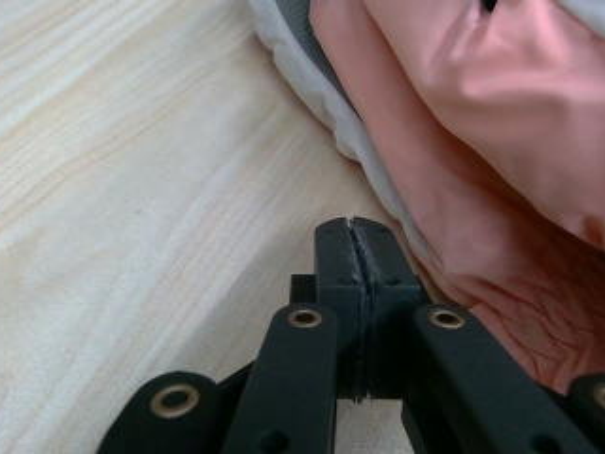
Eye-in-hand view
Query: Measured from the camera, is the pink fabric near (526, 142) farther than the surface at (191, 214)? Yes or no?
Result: No.
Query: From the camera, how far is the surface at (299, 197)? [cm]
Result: Somewhere near 13.6cm.
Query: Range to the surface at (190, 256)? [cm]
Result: About 12.3cm from the camera.
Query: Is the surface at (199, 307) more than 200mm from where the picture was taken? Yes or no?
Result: No.
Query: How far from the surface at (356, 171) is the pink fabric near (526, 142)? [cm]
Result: My estimate is 6.8cm.
